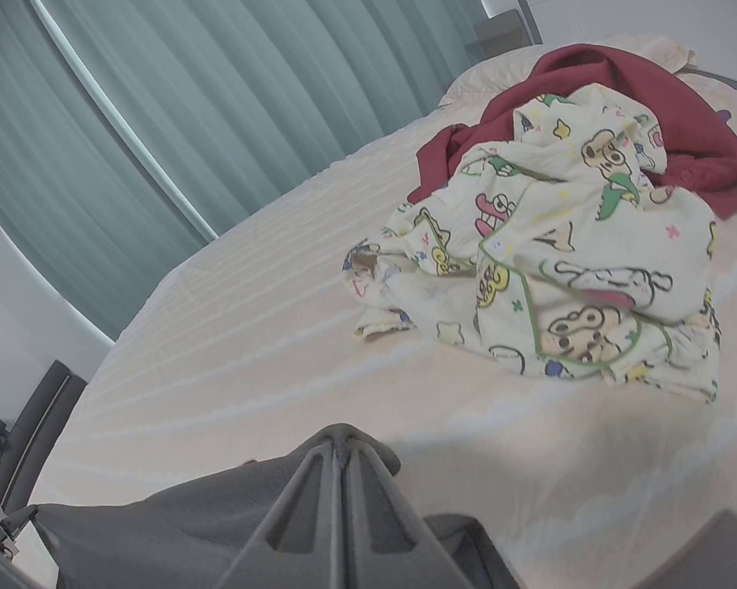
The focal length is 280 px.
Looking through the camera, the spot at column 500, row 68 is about 25 inches away.
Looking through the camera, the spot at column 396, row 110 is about 47 inches away.
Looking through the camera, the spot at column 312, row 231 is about 22 inches away.
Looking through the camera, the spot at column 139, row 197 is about 47 inches away.
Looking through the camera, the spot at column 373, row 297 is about 10 inches away.
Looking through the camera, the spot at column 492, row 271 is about 7 inches away.
